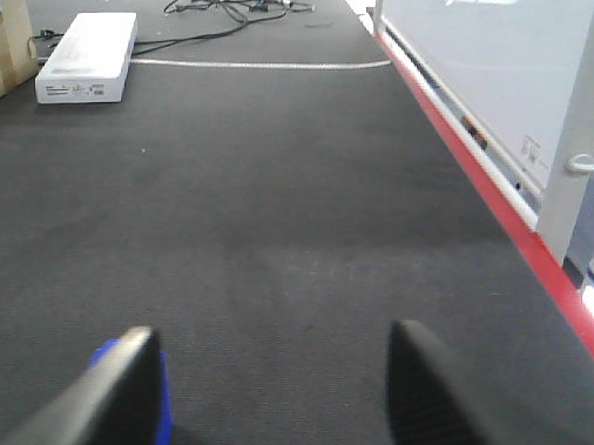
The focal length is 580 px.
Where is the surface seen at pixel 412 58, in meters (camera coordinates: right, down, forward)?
(0.262, -0.374, 1.341)

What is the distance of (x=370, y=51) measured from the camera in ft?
4.48

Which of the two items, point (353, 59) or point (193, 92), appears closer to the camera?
point (193, 92)

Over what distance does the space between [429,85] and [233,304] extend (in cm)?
78.8

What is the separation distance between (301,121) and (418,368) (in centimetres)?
87.0

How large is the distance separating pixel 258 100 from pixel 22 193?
472 mm

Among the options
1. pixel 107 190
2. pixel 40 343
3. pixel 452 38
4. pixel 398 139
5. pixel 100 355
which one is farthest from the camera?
pixel 452 38

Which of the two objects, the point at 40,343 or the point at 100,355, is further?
the point at 40,343

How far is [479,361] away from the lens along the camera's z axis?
0.48 meters

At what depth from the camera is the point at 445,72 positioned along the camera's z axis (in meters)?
1.07

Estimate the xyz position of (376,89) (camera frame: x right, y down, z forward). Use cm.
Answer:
(15.0, -25.2, 111.3)

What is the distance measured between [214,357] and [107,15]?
3.797 ft

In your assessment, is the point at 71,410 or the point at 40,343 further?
the point at 40,343

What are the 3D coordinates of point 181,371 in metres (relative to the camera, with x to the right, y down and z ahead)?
(-0.090, 0.117, 0.452)

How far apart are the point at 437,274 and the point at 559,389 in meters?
0.16

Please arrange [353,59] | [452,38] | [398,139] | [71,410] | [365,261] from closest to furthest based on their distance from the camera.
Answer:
[71,410]
[365,261]
[398,139]
[452,38]
[353,59]

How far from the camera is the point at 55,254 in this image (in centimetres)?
58.8

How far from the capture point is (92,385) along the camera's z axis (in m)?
0.10

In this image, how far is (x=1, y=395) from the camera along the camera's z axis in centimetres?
42.4

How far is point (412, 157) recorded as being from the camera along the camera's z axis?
83.5 centimetres

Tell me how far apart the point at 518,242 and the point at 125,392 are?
23.95 inches

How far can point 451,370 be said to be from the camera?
102mm

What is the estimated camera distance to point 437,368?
103 millimetres
